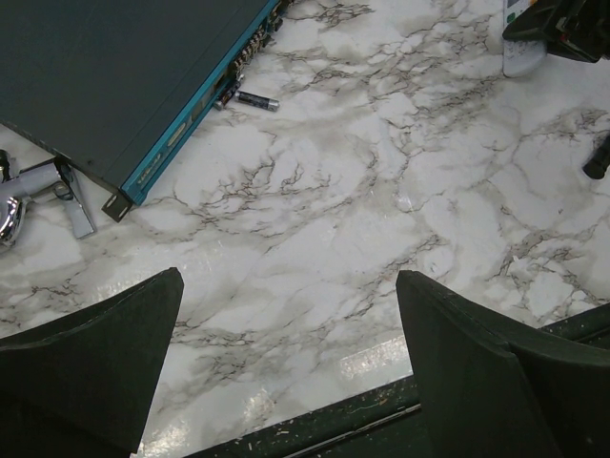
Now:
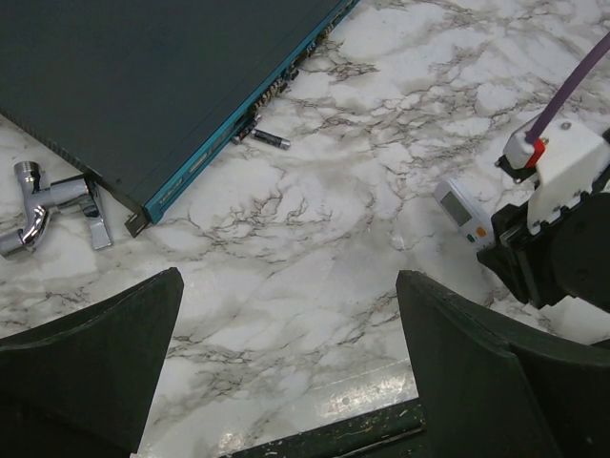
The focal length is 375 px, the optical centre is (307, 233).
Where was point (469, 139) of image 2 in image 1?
[480, 82]
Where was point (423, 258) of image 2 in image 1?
[434, 219]
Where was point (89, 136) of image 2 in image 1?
[52, 116]
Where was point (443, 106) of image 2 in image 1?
[450, 45]
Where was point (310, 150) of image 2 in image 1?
[301, 109]
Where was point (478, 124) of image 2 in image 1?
[491, 63]
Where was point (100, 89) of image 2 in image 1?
[59, 60]
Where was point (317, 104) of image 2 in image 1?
[307, 56]
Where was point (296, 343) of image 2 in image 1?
[300, 319]
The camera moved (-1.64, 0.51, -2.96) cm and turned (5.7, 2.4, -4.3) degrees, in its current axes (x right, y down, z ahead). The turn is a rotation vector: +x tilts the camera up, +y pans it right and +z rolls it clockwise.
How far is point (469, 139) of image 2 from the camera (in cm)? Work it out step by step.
Match in image 1: (480, 82)
Lens distortion: small
With the camera's turn undone = (480, 82) rotated by (-5.7, -2.4, 4.3) degrees = (465, 138)
Shift in x = 465 - 469 = -4 px, too small to triangulate
Depth by eye ≈ 47.2 cm
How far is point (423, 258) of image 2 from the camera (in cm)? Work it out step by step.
Match in image 1: (434, 219)
Lens distortion: small
With the camera's turn undone = (434, 219) rotated by (-5.7, -2.4, 4.3) degrees = (416, 265)
Shift in x = 416 - 423 = -7 px, too small to triangulate
Depth by eye ≈ 40.8 cm
